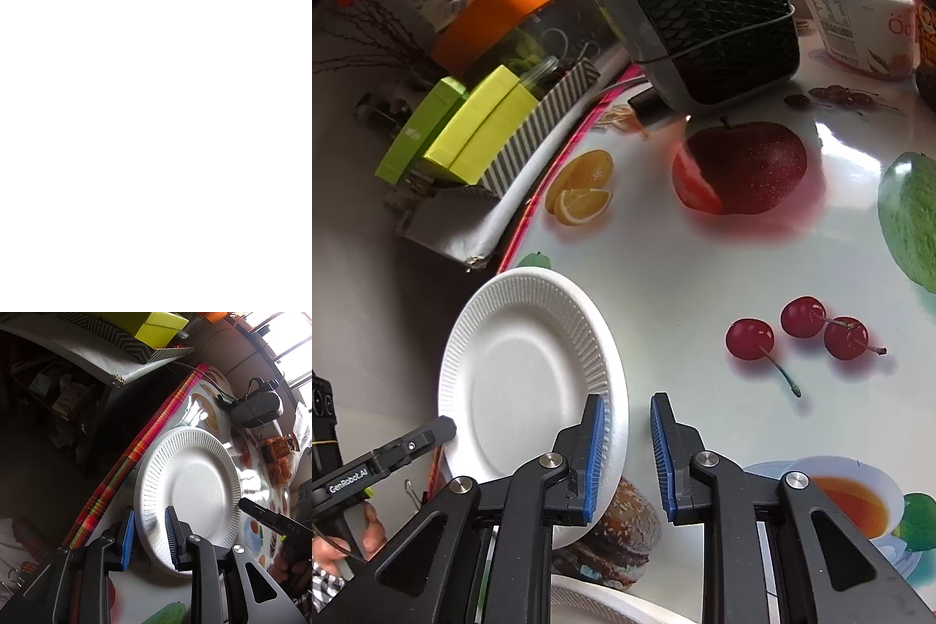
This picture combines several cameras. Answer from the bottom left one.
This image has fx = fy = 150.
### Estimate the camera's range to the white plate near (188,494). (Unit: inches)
6.2 inches

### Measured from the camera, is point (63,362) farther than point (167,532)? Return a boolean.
true

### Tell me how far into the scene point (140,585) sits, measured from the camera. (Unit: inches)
4.2 inches

